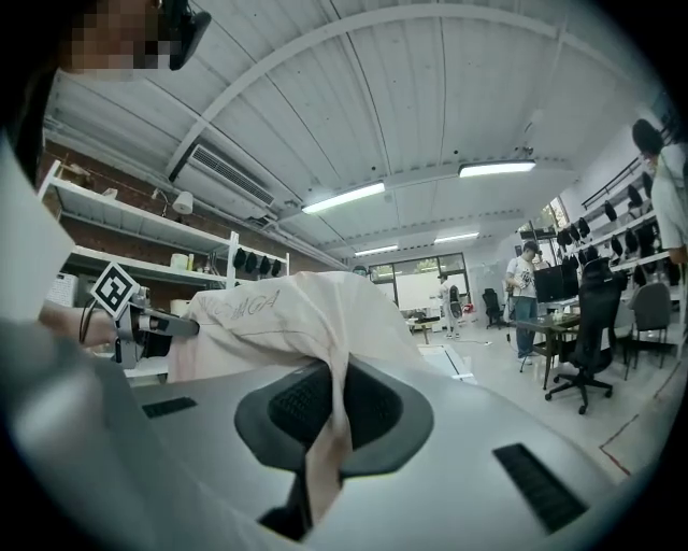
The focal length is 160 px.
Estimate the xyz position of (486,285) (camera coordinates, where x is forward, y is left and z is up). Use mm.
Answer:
(3841, -4150, -391)

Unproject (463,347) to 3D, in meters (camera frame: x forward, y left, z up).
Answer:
(2.675, -2.418, -1.507)

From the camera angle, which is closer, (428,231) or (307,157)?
(307,157)

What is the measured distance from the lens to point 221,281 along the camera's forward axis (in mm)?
1566

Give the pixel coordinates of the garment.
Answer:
[280, 312]

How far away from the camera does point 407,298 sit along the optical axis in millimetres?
4827

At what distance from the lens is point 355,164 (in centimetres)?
194.7

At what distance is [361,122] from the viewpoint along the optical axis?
1.35 metres

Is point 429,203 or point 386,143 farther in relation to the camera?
point 429,203

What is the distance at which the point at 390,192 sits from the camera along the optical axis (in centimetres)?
255.3

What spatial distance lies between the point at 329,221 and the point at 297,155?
1.75 metres

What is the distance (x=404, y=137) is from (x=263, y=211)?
222.3 centimetres

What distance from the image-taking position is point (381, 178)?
220.6 cm

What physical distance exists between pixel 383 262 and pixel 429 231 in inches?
71.60

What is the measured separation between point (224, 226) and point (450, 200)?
413.3cm

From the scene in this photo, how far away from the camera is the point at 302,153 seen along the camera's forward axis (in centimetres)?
170.5

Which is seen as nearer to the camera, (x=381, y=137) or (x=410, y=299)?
(x=381, y=137)

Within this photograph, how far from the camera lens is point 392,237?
3946 millimetres
